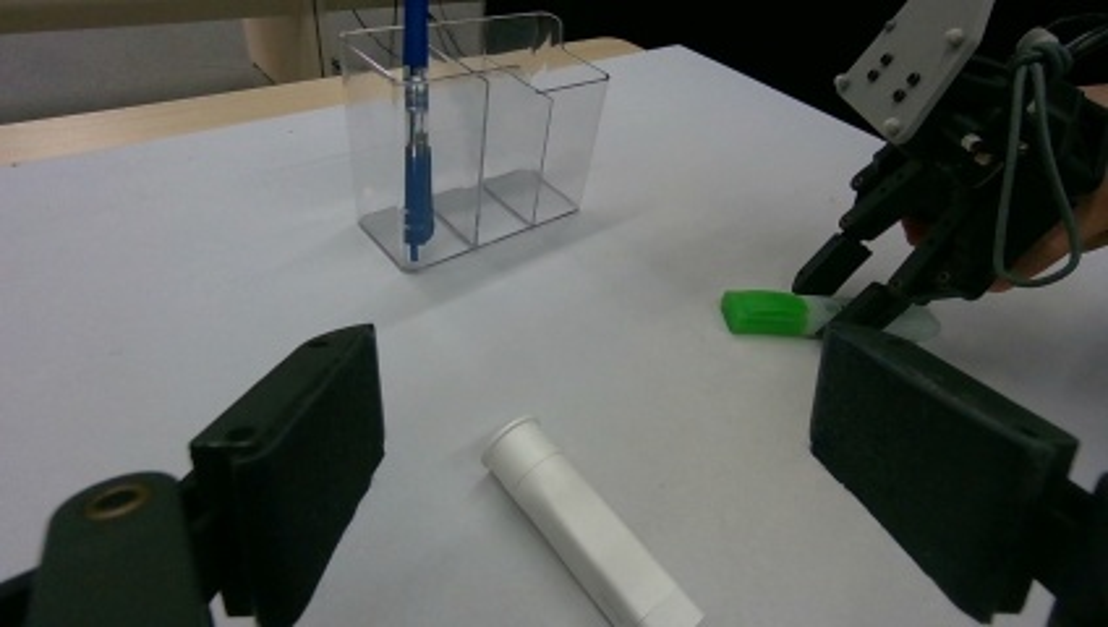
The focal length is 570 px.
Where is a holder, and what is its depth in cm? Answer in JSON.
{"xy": [513, 90], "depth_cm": 26.2}
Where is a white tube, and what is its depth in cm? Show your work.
Pixel: (636, 594)
Edge pixels: (562, 558), (612, 515)
Span in pixels = √((612 - 562)² + (558 - 515)²) = 66 px
Physical span ≈ 2.1 cm
Distance from the camera = focal length × physical span / span in pixels = 570 × 2.1 / 66 = 18.1 cm
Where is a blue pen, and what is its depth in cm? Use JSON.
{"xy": [416, 150], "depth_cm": 24.9}
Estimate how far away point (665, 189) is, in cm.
39.8
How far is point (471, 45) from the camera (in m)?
0.30
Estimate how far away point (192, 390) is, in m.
0.22
